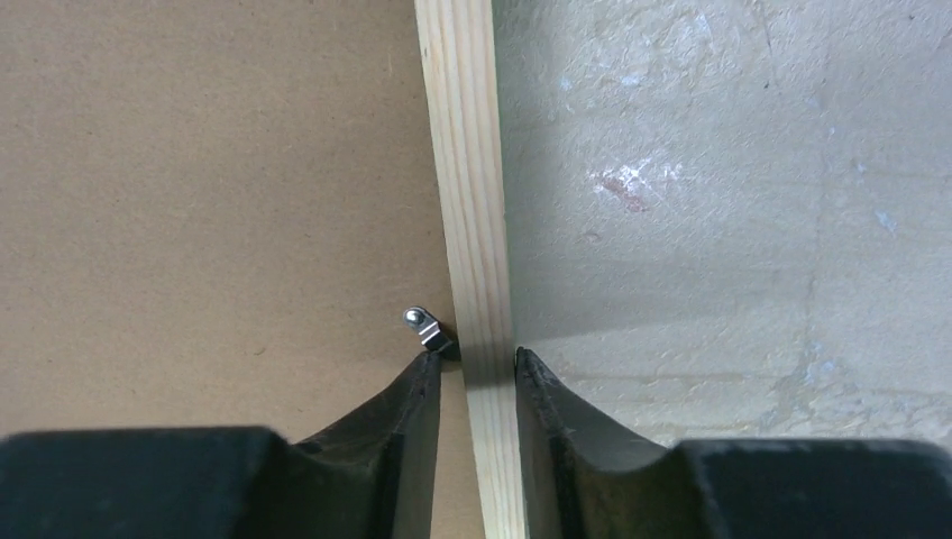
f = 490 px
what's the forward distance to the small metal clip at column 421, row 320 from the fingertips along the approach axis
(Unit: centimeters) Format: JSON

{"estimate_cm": 1.6}

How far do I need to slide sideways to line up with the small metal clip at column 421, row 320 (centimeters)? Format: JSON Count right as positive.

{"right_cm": -1.7}

